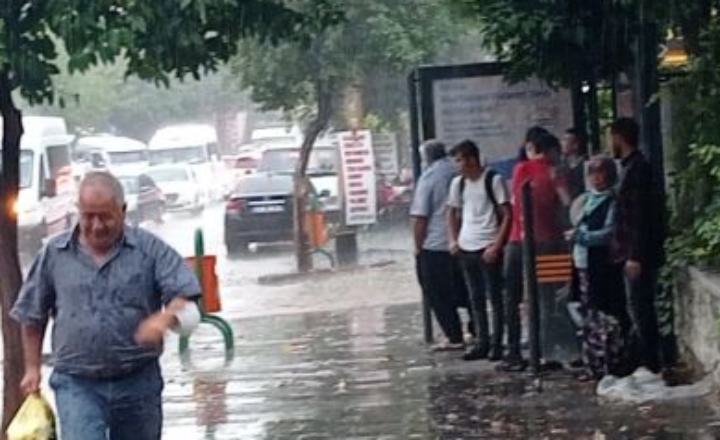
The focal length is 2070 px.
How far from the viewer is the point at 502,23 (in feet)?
49.6

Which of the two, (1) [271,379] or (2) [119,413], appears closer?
(2) [119,413]

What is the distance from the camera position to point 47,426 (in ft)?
29.4

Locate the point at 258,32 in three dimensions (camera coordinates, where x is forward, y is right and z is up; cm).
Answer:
(1348, -66, 122)

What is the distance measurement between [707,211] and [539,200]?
2376 mm

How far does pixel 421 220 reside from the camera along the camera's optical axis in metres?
17.0

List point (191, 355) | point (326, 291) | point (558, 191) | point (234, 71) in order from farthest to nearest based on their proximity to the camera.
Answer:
point (234, 71), point (326, 291), point (191, 355), point (558, 191)

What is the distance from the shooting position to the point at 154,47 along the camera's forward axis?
42.0 feet

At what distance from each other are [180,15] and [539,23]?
343 centimetres

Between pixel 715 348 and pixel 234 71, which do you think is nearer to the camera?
pixel 715 348

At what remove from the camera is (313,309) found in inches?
988

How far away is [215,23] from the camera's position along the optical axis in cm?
1295

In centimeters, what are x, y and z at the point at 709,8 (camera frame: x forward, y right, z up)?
(1395, 236, 143)

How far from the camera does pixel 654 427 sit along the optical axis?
38.8 ft

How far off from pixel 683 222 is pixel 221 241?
3116cm

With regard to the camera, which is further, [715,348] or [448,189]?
[448,189]

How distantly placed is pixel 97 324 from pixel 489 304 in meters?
8.80

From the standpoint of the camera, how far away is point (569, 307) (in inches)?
575

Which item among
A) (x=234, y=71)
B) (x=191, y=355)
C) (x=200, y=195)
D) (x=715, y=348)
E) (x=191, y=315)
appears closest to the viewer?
(x=191, y=315)

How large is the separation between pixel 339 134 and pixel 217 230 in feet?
36.6

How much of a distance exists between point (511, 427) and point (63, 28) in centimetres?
362

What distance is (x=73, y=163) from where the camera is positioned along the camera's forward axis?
43.8 meters

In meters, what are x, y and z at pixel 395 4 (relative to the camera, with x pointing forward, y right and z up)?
(33.65, 0.57, 3.50)
